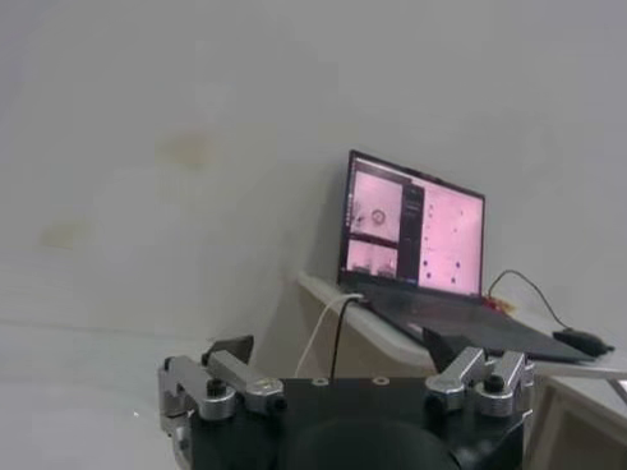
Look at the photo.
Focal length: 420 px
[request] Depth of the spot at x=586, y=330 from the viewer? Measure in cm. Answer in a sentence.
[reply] Seen from the camera, the spot at x=586, y=330 lies at a depth of 120.9 centimeters.
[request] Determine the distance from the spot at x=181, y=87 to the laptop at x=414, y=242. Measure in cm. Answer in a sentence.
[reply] The direct distance between the spot at x=181, y=87 and the laptop at x=414, y=242 works out to 50.5 centimeters.
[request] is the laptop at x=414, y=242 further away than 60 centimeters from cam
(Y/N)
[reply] Y.
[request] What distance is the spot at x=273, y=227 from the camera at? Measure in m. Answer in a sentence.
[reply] Seen from the camera, the spot at x=273, y=227 lies at a depth of 0.790 meters.
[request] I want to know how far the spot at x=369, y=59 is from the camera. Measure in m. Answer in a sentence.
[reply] In this image, the depth of the spot at x=369, y=59 is roughly 0.817 meters.
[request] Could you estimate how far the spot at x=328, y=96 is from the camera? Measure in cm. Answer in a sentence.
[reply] The distance between the lens and the spot at x=328, y=96 is 79.6 centimeters.
